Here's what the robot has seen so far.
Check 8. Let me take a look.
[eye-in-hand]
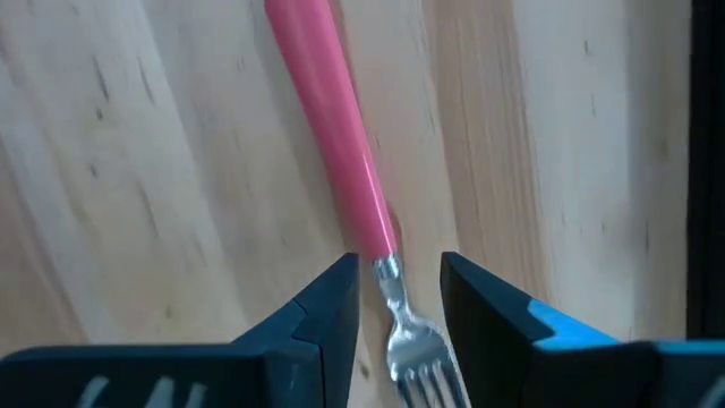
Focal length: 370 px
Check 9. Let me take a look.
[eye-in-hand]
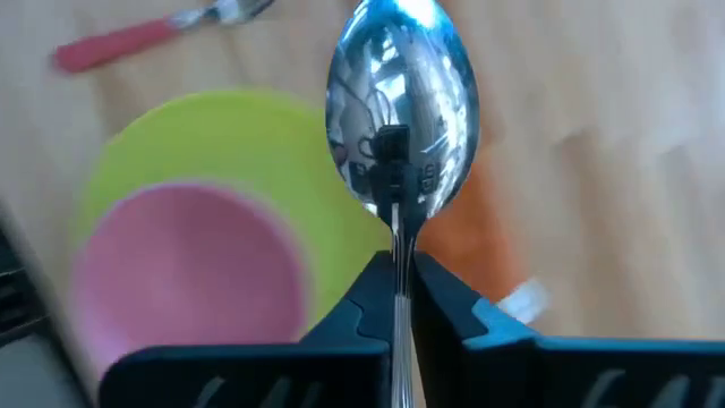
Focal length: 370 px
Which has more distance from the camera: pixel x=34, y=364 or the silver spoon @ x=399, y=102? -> pixel x=34, y=364
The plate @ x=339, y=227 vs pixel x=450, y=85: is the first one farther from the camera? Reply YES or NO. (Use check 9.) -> YES.
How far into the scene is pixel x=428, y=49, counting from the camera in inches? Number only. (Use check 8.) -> 5.1
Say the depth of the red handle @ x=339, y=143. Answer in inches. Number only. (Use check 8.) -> 5.0
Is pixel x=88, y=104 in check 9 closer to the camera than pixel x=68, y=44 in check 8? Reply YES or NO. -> NO.
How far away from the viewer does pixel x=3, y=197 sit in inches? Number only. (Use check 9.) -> 11.5
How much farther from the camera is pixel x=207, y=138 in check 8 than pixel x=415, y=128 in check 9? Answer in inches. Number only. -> 1.0
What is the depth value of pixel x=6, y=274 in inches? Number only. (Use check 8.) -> 5.2
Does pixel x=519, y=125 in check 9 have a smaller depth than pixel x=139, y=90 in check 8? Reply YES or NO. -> NO.
